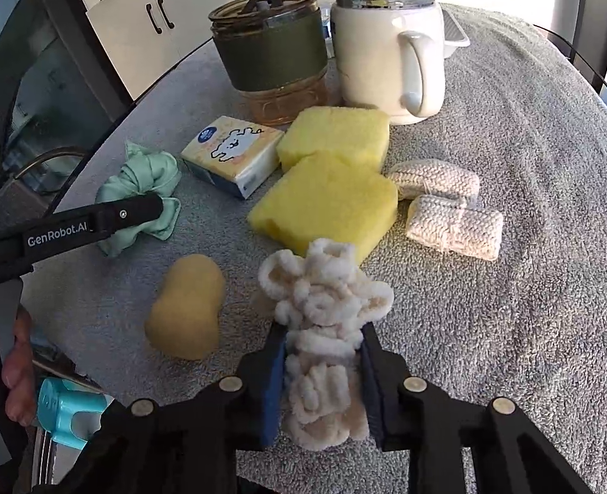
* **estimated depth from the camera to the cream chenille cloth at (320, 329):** 10.0 cm.
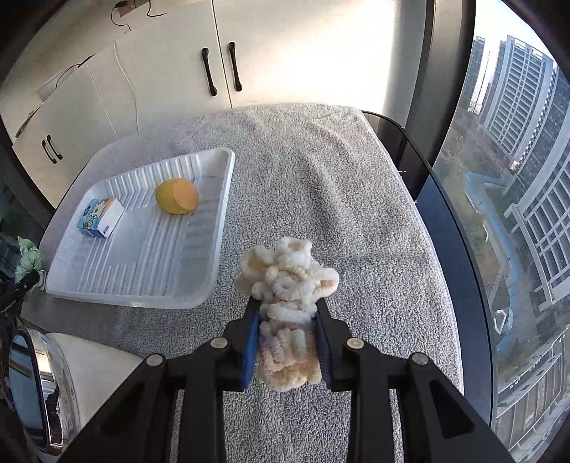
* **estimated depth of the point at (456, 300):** 16.1 cm.
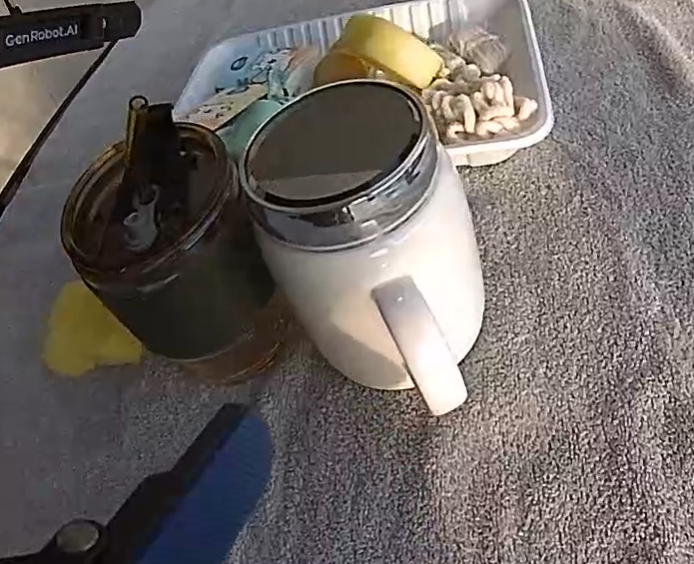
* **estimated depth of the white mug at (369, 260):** 21.5 cm.
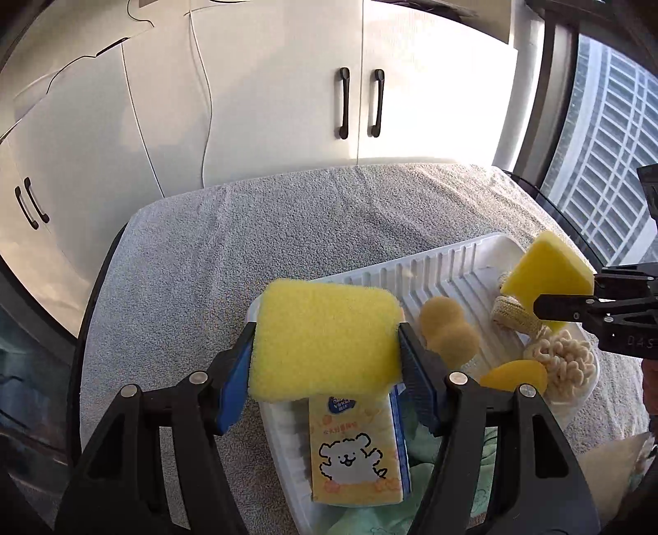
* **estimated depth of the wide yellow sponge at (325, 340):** 10.1 cm.
